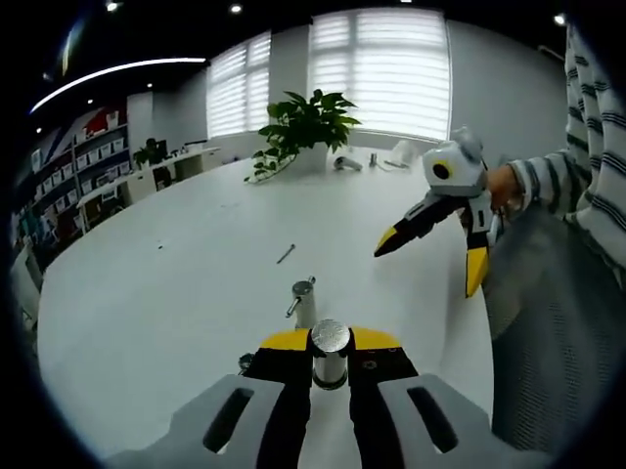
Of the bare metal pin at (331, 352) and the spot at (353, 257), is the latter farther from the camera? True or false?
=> True
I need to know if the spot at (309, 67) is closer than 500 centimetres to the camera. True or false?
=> True
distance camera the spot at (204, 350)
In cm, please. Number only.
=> 17.0
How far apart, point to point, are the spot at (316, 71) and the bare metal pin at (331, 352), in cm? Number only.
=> 286.6
